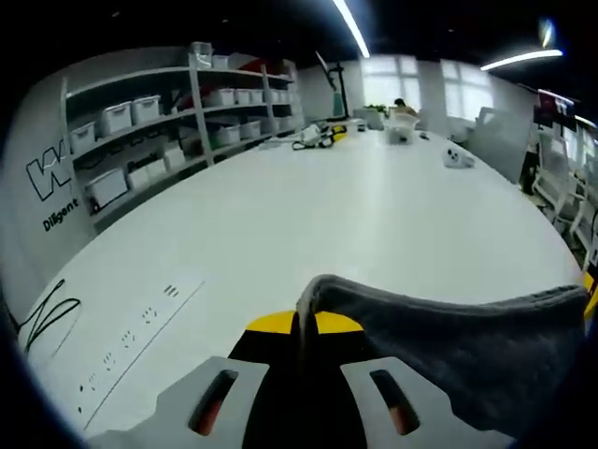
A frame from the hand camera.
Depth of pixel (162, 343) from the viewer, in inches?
Estimated at 5.0 inches.
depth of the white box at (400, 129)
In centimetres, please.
Maybe 72.0 centimetres.
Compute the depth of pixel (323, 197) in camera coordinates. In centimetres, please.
Looks like 34.8 centimetres.
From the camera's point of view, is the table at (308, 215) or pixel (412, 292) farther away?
It would be the table at (308, 215).
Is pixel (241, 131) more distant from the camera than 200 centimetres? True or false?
True
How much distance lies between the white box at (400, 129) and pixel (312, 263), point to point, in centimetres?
They're about 79.9 centimetres apart.
